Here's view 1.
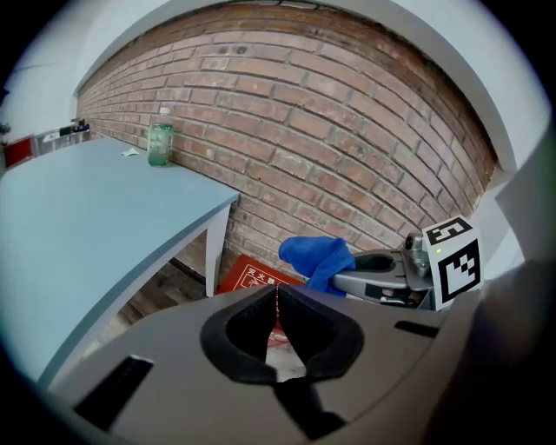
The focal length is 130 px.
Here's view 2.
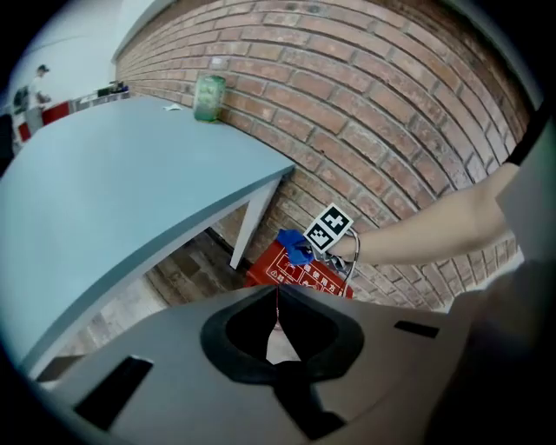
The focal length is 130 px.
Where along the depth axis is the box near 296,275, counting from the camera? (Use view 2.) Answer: Approximately 390 mm.
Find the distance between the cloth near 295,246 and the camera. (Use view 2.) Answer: Looks like 402 mm.
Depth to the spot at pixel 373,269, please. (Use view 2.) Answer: Its depth is about 418 mm.
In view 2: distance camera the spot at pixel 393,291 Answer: The camera is 412 mm from the spot at pixel 393,291.
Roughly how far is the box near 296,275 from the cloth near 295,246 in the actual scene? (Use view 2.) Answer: Straight line: 93 mm.
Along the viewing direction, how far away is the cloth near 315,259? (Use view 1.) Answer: The camera is 180 mm from the cloth near 315,259.
